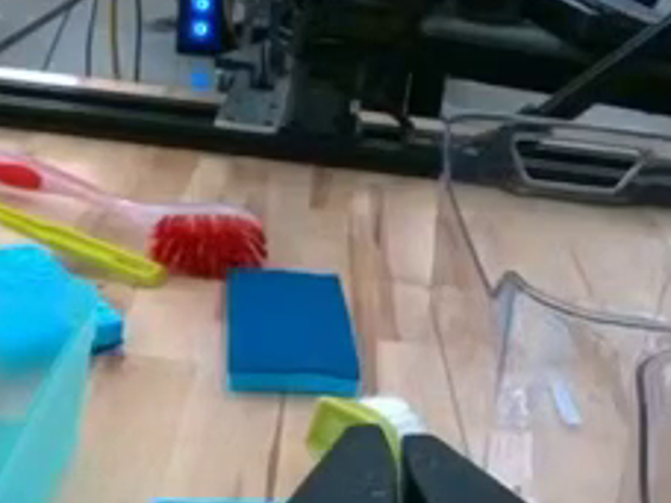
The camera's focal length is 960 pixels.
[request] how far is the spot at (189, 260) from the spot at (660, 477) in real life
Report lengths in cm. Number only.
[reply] 34.5
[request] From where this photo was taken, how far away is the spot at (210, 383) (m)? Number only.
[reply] 0.518
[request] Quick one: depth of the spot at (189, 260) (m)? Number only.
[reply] 0.639
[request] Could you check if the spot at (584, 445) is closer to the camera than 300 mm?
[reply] No
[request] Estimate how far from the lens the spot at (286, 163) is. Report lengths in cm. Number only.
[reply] 86.3
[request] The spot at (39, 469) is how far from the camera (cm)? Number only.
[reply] 36.4
